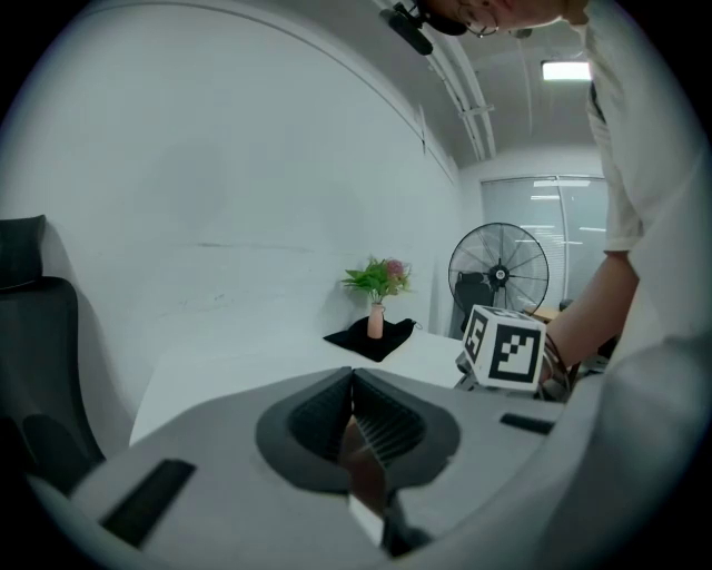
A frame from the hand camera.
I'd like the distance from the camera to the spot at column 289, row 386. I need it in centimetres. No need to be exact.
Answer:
About 8 centimetres.
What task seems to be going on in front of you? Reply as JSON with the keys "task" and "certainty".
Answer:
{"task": "a person seems to be using hand-held grippers at a white table, possibly to handle the items on it", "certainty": "low"}
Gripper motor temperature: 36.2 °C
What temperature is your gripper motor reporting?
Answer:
36.2 °C
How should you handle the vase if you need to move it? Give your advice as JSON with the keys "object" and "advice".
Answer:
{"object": "vase", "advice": "grip the body gently, keep it upright and move slowly so that it doesn't tip or drop its contents"}
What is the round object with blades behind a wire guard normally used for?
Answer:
Moving air to cool a room
